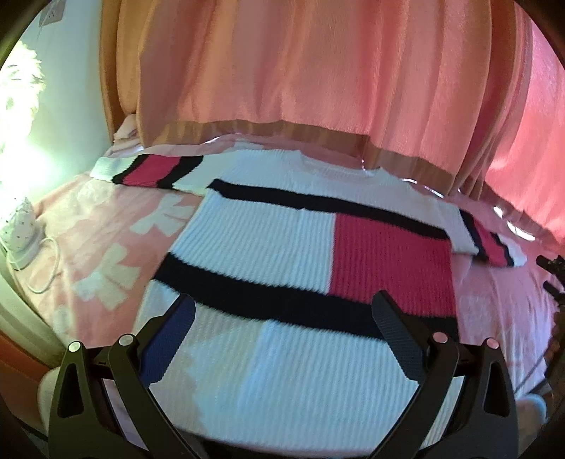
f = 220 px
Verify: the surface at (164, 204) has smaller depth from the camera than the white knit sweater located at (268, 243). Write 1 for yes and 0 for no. 0
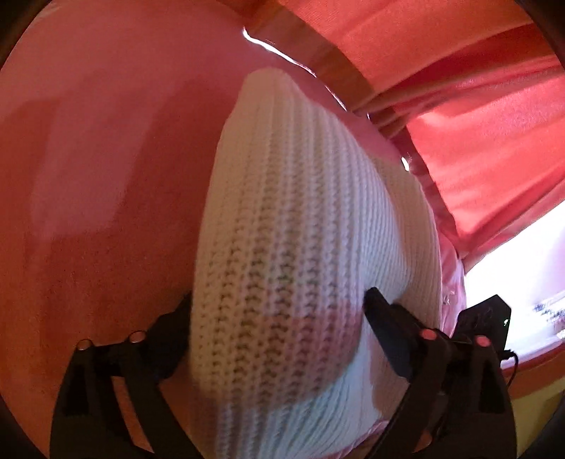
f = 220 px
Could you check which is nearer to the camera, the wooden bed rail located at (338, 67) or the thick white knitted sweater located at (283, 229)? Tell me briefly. The thick white knitted sweater, I think.
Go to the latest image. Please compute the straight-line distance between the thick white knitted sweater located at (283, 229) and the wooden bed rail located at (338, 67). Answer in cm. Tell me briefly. I get 38.9 centimetres.
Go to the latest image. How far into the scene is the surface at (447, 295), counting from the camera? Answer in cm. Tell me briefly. About 52.1 centimetres.
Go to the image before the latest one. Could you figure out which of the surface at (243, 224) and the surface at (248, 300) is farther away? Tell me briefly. The surface at (243, 224), by depth.
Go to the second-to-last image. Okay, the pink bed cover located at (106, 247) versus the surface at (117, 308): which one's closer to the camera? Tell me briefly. Pretty sure it's the surface at (117, 308).
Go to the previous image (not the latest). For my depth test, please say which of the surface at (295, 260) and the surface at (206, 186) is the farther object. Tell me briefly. It would be the surface at (206, 186).
